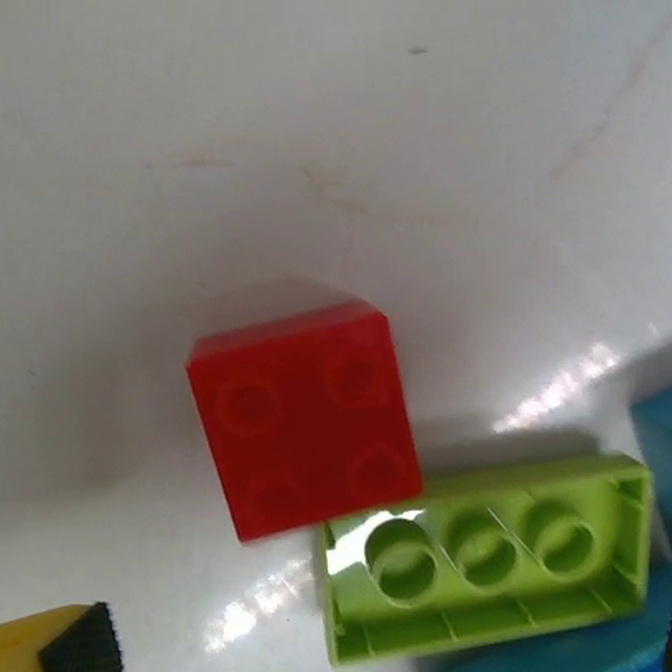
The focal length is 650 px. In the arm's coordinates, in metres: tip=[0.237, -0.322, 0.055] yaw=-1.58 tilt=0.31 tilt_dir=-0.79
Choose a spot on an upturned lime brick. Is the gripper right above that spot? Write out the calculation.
Upturned lime brick: at (490, 559)
Where the gripper would land: (353, 550)
Error right in the picture ~ 0.026 m
Error up in the picture ~ -0.005 m
Picture right, in the arm's axes = (cos(yaw), sin(yaw)) = (cos(-1.58), sin(-1.58)) = (-0.009, -1.000)
Picture up, in the arm's axes = (-sin(yaw), cos(yaw)) = (1.000, -0.009)
Move = error right * picture right + error up * picture up = 0.026 * (-0.009, -1.000) + (-0.005) * (1.000, -0.009) = (-0.005, -0.026) m
Goal = tip + move = (0.237, -0.322) + (-0.005, -0.026) = (0.232, -0.348) m
Distance to move = sqrt((-0.005)**2 + (-0.026)**2) = 0.026 m
Lined up (within 0.02 m)? 0.026 >= 0.02, so no
